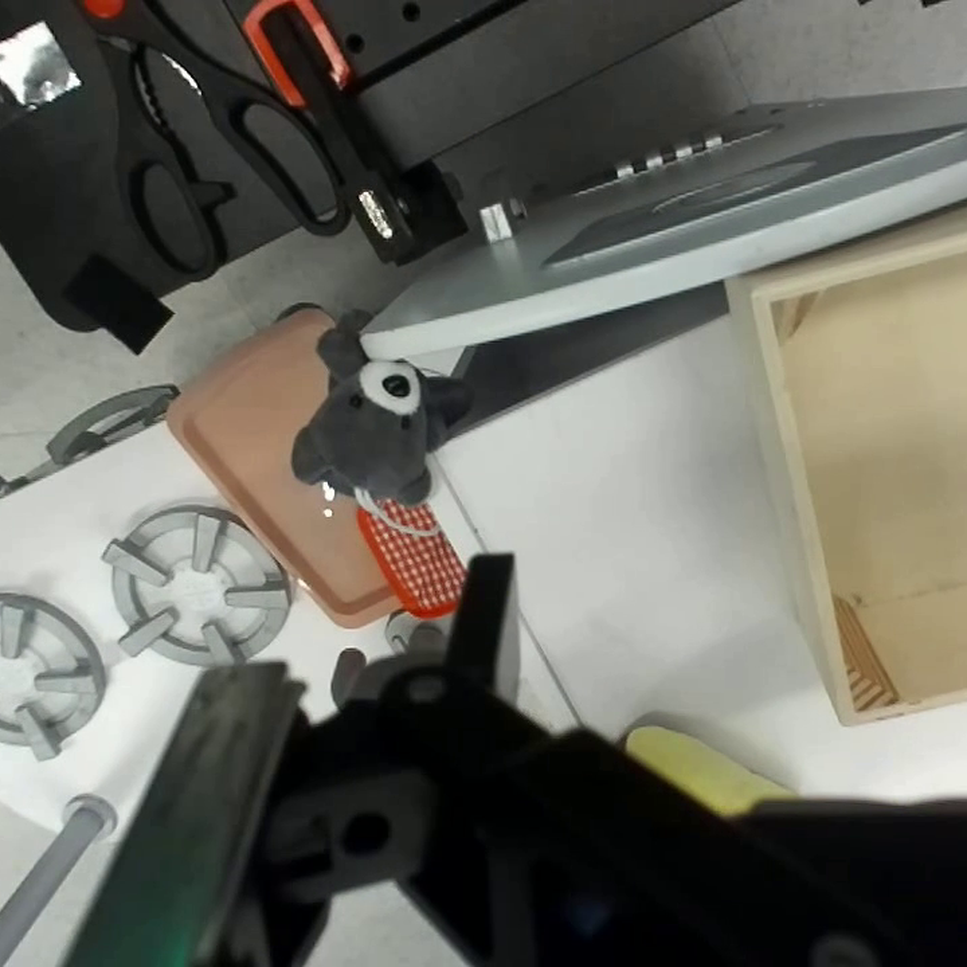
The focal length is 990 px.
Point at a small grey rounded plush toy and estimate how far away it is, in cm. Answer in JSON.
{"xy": [390, 411], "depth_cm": 29.6}
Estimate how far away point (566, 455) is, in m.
0.324
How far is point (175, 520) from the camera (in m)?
0.740
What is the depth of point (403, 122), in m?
0.409
